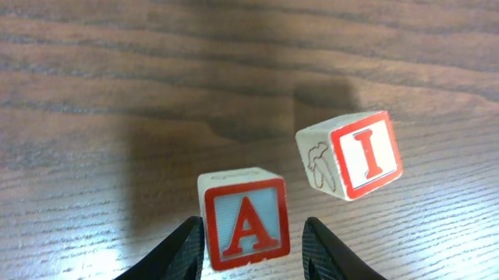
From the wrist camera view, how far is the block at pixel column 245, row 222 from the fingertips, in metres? The block at pixel column 245, row 222 is 0.013 m away.
